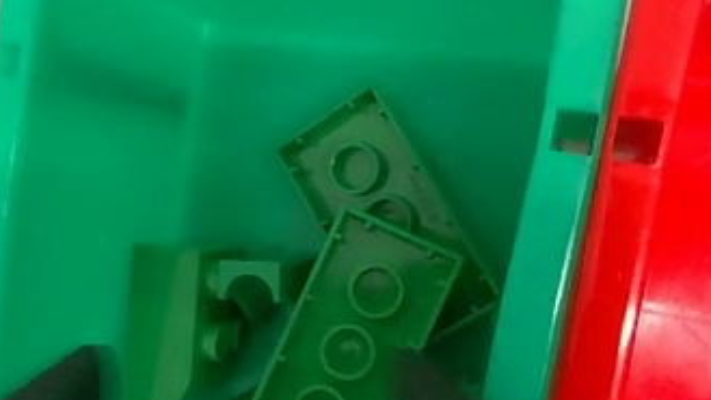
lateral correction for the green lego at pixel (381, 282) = right
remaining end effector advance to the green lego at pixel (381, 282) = 4.1 centimetres
